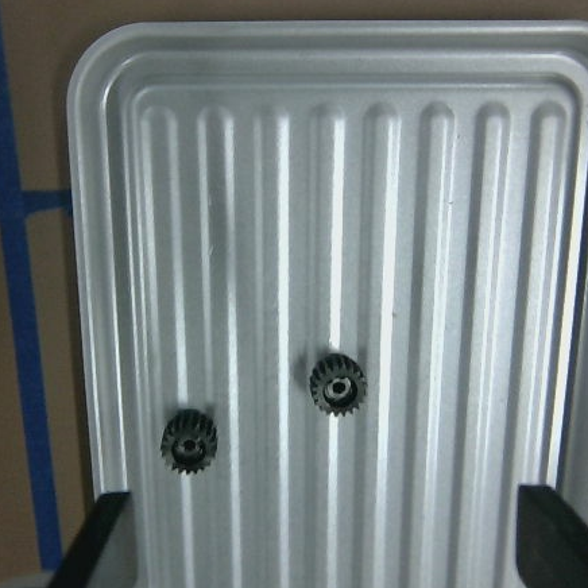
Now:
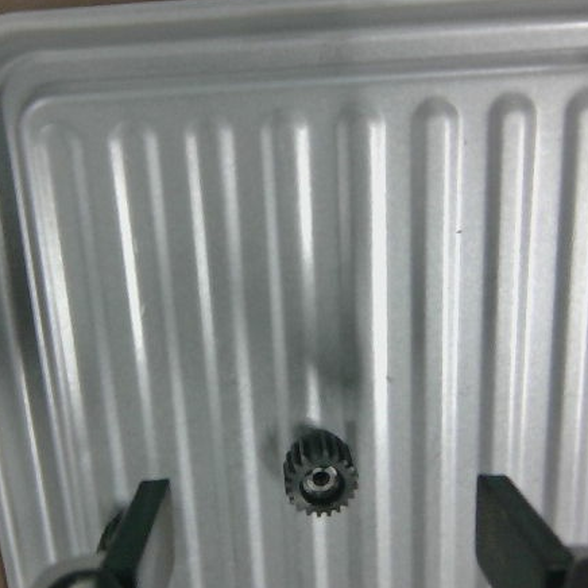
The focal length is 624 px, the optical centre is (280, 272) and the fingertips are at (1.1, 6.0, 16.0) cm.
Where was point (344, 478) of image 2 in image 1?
[356, 386]
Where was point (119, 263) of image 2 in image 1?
[196, 214]
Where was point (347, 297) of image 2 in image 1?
[365, 249]
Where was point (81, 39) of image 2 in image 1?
[184, 44]
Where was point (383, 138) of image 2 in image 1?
[399, 130]
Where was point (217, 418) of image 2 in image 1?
[261, 339]
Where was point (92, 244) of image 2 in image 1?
[177, 198]
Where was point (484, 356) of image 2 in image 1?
[466, 301]
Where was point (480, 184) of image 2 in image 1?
[468, 168]
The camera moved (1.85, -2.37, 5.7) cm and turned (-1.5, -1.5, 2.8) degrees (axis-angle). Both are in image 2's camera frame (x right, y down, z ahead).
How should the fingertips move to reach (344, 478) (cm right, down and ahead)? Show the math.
Match in image 1: (356, 386)
Lens distortion: small
Corrected for the turn = (356, 386) rotated by (1.5, 1.5, -2.8) degrees = (377, 365)
Parallax in y = 365 - 478 = -113 px
Pixels from centre = 365 - 272 = 93 px
Depth = (focal length * move down - pixels from centre * move ahead) / parallax = (624 * (-2.37) - 93 * 5.7) / (-113) = (-1478.88 - 530.1) / (-113) = -2008.98 / (-113) = 17.8 cm
Right of the camera = (x - centre x) * depth / focal length = (344 - 280) * 17.8 / 624 = 1.8 cm
Down from the camera = (y - centre y) * depth / focal length = (478 - 272) * 17.8 / 624 = 5.9 cm
Offset = (right, down, depth) - fingertips = (1.8, 5.9, 17.8) - (1.1, 6.0, 16.0) = (0.7, -0.1, 1.8) cm
Would the fingertips close on that exact spot? no
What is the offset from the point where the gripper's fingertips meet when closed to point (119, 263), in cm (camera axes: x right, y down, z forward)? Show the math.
Match in image 1: (196, 214)
Lens distortion: small
Corrected for the turn = (196, 214) rotated by (1.5, 1.5, -2.8) degrees = (209, 201)
Parallax in x = 209 - 119 = 90 px
Pixels from centre = 209 - 280 = -71 px
Depth = (focal length * move right - pixels from centre * move ahead) / parallax = (624 * 1.85 - (-71) * 5.7) / 90 = (1154.4 - (-404.7)) / 90 = 1559.1 / 90 = 17.3 cm
Right of the camera = (x - centre x) * depth / focal length = (119 - 280) * 17.3 / 624 = -4.5 cm
Down from the camera = (y - centre y) * depth / focal length = (263 - 272) * 17.3 / 624 = -0.2 cm
Offset = (right, down, depth) - fingertips = (-4.5, -0.2, 17.3) - (1.1, 6.0, 16.0) = (-5.6, -6.2, 1.3) cm
Would the fingertips close on that exact spot? no
